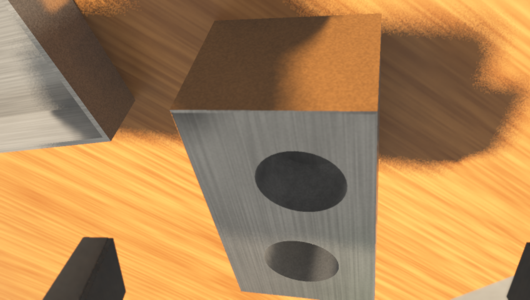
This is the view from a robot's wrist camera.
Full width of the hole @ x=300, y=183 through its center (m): 0.03 meters
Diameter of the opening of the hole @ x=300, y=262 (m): 0.03 meters
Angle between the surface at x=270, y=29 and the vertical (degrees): 0 deg
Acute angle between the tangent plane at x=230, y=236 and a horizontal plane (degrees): 0 deg
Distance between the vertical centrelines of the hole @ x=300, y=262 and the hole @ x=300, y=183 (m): 0.04 meters
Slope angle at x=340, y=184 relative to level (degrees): 90 deg
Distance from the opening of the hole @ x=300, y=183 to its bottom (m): 0.02 meters
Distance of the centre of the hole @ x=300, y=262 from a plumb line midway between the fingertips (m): 0.03 meters
